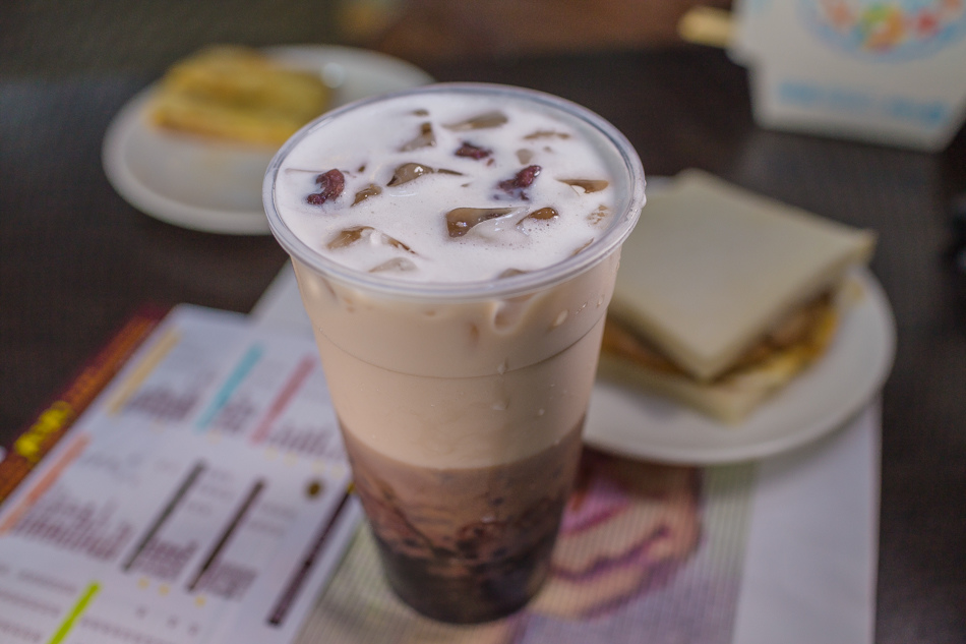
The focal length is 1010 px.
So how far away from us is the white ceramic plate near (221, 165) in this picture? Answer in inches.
18 inches
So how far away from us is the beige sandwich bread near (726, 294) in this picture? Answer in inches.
15 inches
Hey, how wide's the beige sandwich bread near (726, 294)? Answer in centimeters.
11 centimeters
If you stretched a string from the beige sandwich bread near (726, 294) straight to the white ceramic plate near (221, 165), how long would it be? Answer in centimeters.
23 centimeters
